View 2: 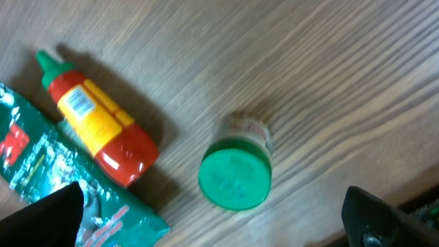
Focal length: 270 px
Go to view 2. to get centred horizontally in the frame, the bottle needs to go right.
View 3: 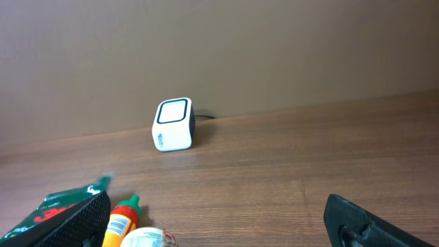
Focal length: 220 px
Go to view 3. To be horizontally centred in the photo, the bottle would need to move right.
